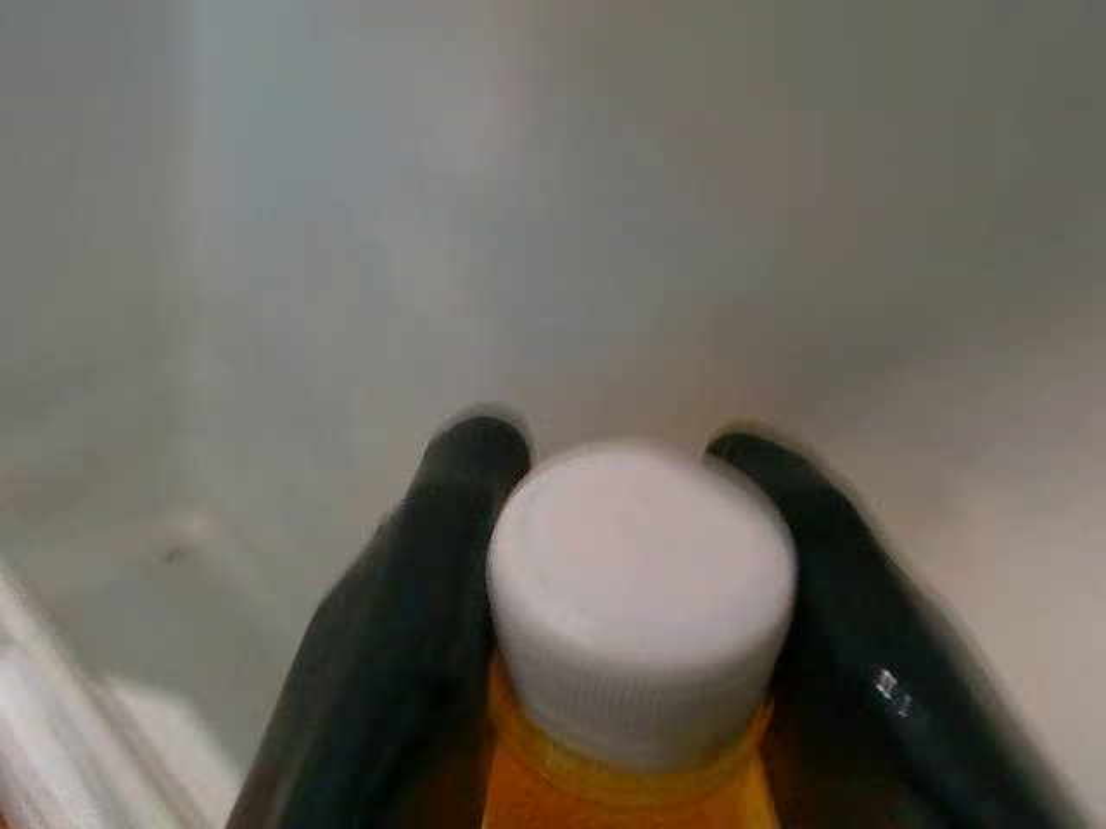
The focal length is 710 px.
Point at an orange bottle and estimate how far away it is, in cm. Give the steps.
Position in the image: (635, 622)
Edge pixels: (497, 634), (786, 638)
Size in pixels = √((786 − 497)² + (638 − 634)²) = 289 px
Physical size ≈ 2.5 cm
Distance from the camera = focal length × physical size / size in pixels = 710 × 2.5 / 289 = 6.1 cm
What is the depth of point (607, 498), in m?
0.068
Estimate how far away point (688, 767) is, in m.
0.061
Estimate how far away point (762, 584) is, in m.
0.061
